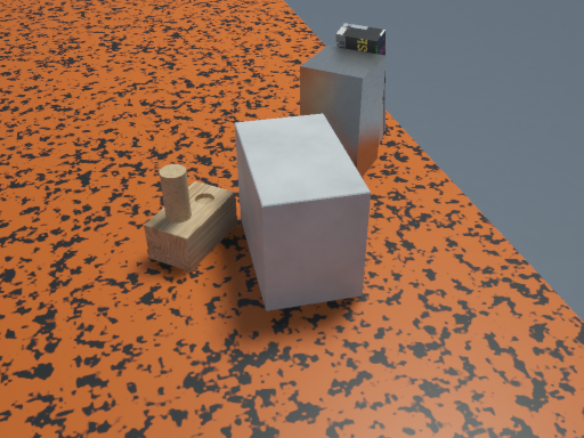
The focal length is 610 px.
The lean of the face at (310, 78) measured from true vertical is 0 deg.
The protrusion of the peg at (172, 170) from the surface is 1.7 in.
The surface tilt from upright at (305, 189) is 90 deg.
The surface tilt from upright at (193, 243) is 0 deg.
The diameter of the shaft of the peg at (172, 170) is 0.8 in.
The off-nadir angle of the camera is 54 deg.
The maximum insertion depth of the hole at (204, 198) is 0.2 in.
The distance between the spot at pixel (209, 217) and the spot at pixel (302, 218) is 4.5 in.
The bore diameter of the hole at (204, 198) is 0.7 in.
